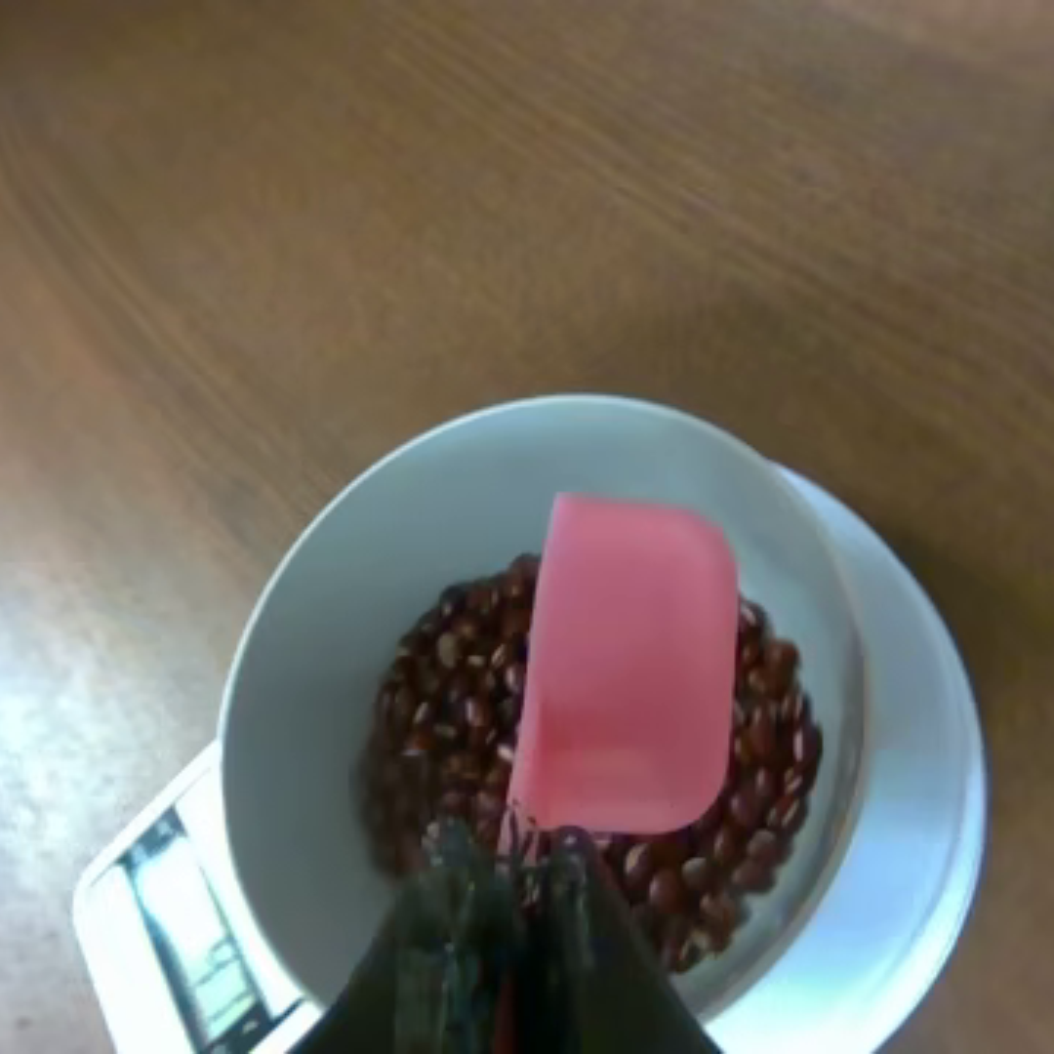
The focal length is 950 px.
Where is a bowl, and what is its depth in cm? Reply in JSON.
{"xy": [440, 510], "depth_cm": 20.6}
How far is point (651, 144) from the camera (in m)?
0.335
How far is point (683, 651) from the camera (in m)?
0.095
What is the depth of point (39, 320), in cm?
42.0
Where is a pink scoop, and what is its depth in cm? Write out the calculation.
Position in the image: (625, 733)
Opposite edges: (611, 830), (653, 504)
Apparent size = √((653 − 611)² + (830 − 504)²) = 329 px
Actual size ≈ 3.4 cm
Distance = focal length × actual size ÷ apparent size = 950 × 3.4 ÷ 329 = 9.8 cm
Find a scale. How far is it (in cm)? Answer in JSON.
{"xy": [194, 991], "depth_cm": 23.5}
